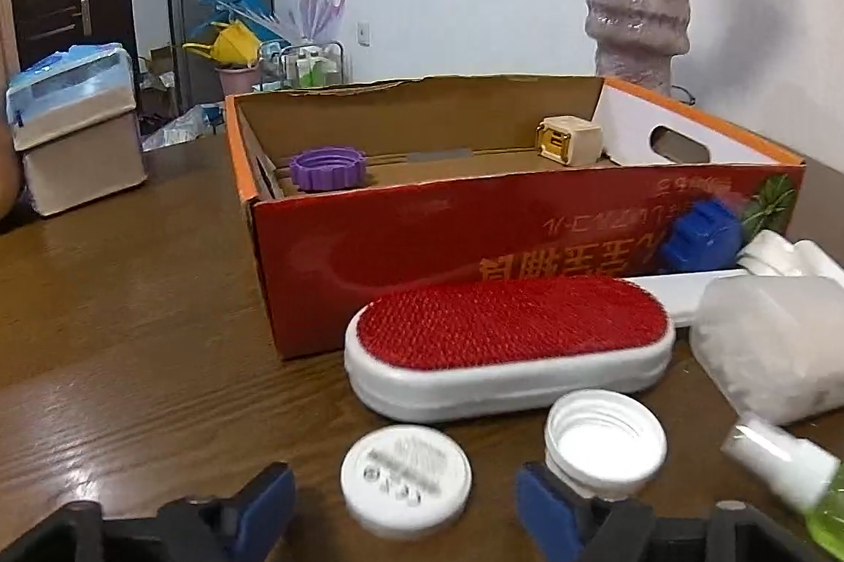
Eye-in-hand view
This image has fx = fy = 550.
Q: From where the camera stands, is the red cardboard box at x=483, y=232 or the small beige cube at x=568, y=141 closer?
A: red cardboard box
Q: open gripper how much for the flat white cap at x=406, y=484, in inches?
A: 1.6
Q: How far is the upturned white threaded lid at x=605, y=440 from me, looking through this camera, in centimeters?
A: 16.4
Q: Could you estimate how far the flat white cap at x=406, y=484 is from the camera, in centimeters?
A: 15.8
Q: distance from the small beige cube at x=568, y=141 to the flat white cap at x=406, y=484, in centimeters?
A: 34.0
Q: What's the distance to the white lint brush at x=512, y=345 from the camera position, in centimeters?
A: 18.5
